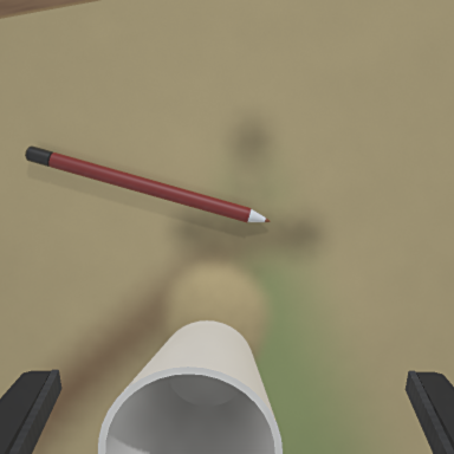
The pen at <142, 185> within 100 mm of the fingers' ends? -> No
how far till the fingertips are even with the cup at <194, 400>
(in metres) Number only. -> 0.111
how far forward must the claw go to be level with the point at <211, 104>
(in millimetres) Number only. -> 154
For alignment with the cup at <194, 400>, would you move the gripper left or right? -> left
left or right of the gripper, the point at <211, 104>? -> left
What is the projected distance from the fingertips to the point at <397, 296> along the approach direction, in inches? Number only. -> 5.0
